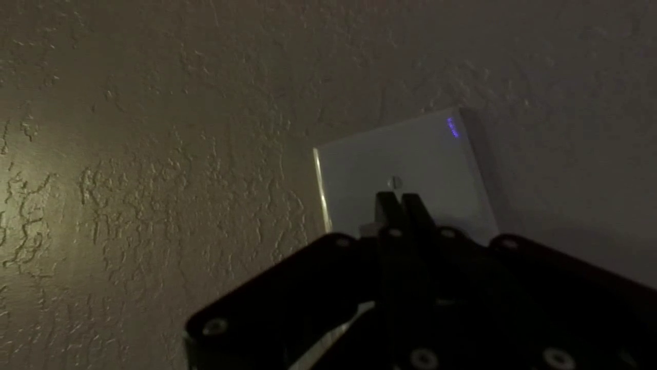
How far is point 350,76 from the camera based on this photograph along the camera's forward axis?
21.9 cm

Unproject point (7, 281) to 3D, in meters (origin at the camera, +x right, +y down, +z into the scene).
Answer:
(-0.227, 0.067, 0.265)

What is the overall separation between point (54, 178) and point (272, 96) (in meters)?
0.18

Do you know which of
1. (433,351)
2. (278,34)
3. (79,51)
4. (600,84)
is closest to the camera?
(433,351)

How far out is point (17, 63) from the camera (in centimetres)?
32.4

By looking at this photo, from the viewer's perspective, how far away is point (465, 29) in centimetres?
20.3

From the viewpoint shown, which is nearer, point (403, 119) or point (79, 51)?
point (403, 119)

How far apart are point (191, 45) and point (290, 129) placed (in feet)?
0.35

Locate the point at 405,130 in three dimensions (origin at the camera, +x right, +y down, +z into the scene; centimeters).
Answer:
(3.9, -3.0, 20.0)

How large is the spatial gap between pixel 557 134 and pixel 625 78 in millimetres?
39

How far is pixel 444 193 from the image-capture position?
0.19 metres

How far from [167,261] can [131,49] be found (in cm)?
16.7

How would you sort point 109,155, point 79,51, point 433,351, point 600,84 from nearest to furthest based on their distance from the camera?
point 433,351 < point 600,84 < point 109,155 < point 79,51

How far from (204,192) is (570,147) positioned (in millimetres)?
198

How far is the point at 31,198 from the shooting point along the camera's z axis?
279 millimetres

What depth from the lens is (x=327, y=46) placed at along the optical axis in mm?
228

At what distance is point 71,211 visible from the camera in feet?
0.86

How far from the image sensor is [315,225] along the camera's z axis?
204mm

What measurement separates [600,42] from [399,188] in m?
0.12

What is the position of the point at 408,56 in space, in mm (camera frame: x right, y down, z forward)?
(43, -73, 210)

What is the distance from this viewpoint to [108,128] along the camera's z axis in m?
0.27

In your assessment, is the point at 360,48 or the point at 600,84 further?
the point at 360,48

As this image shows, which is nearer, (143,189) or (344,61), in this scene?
(344,61)
